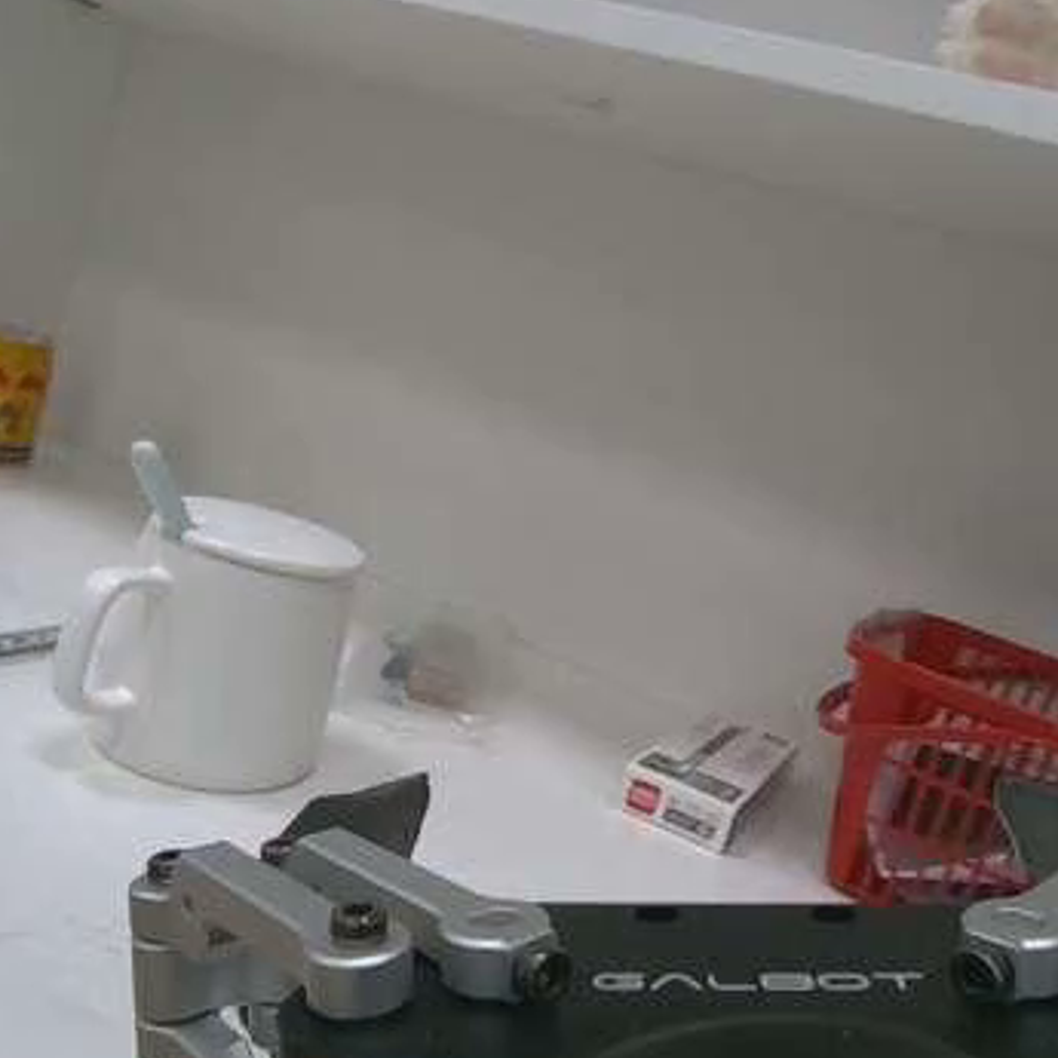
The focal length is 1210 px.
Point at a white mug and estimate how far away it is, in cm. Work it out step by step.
Position in the image: (225, 648)
Endpoints: (154, 780), (263, 506)
Size in the image = √((263 - 154)² + (780 - 506)²) = 295 px
Real size ≈ 11.6 cm
Distance from the camera = focal length × real size / size in the image = 1210 × 11.6 / 295 = 47.6 cm
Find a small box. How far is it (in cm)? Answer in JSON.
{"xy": [703, 780], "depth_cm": 57.7}
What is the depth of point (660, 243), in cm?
75.7
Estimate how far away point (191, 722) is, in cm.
44.9
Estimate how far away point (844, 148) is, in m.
0.56
